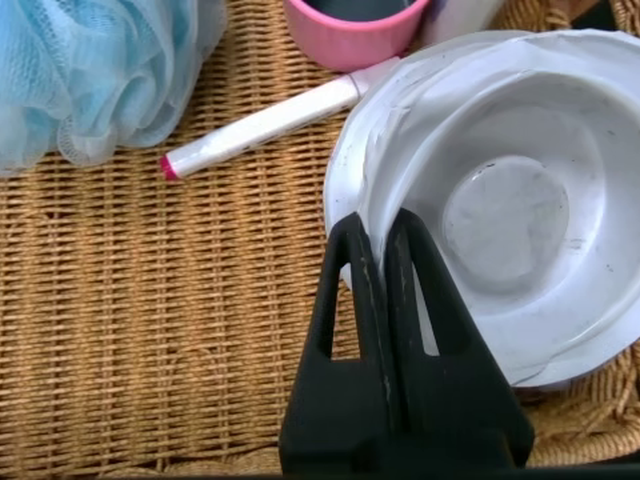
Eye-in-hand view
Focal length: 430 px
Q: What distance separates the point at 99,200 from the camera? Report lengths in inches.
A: 9.7 in
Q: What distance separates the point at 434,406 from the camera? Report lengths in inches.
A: 2.8 in
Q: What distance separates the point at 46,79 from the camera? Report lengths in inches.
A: 6.8 in
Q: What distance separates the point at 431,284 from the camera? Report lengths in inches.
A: 4.0 in
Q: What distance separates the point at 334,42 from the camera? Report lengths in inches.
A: 9.0 in
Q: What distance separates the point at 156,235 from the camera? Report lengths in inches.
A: 9.5 in
